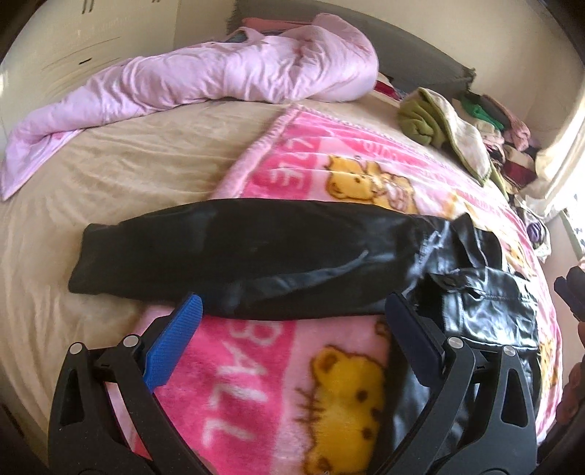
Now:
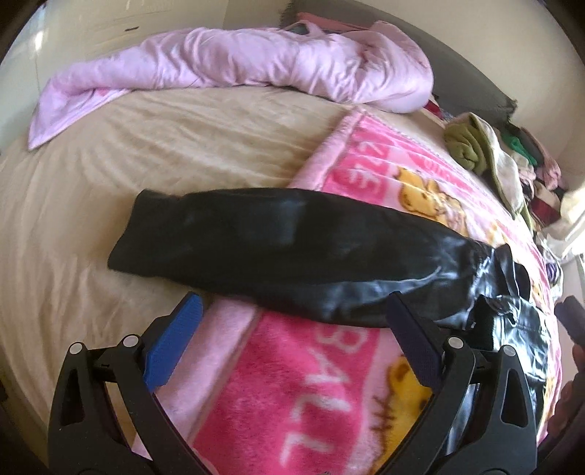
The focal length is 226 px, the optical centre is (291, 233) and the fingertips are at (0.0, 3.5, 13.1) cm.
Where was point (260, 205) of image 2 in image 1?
[174, 222]
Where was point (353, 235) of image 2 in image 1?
[261, 234]
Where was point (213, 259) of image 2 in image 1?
[139, 273]
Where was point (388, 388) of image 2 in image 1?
[312, 380]
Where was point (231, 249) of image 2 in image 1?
[151, 263]
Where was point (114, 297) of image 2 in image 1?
[77, 315]
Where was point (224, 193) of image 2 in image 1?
[149, 215]
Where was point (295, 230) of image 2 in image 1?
[204, 239]
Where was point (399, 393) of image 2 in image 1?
[326, 384]
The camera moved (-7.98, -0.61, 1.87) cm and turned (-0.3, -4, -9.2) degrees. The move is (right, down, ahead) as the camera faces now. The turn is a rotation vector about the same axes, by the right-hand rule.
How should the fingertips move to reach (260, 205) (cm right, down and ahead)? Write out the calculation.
In image 1: (174, 222)
Lens distortion: too large to triangulate
Depth by eye ≈ 21.7 cm
Right of the camera = (x - centre x) · depth / focal length = (260 - 291) · 21.7 / 226 = -3.0 cm
Down from the camera = (y - centre y) · depth / focal length = (205 - 233) · 21.7 / 226 = -2.7 cm
Offset = (right, down, depth) - fingertips = (-3.0, -2.7, 21.7) - (0.0, 3.5, 13.1) = (-3.0, -6.2, 8.6) cm
If I closed now, would that point be between the fingertips? no
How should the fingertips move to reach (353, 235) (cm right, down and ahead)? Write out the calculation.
In image 1: (261, 234)
Lens distortion: small
With the camera's turn undone = (261, 234) rotated by (0.3, 4, 9.2) degrees = (277, 229)
Parallax in x = 277 - 353 = -76 px
Pixels from centre = 277 - 291 = -14 px
Depth = (focal length · move right - pixels from centre · move ahead) / parallax = (226 · (-7.98) - (-14) · 1.87) / (-76) = (-1803.48 - (-26.18)) / (-76) = -1777.3 / (-76) = 23.4 cm
Right of the camera = (x - centre x) · depth / focal length = (353 - 291) · 23.4 / 226 = 6.4 cm
Down from the camera = (y - centre y) · depth / focal length = (235 - 233) · 23.4 / 226 = 0.2 cm
Offset = (right, down, depth) - fingertips = (6.4, 0.2, 23.4) - (0.0, 3.5, 13.1) = (6.4, -3.3, 10.3) cm
If I closed now, would that point be between the fingertips? no
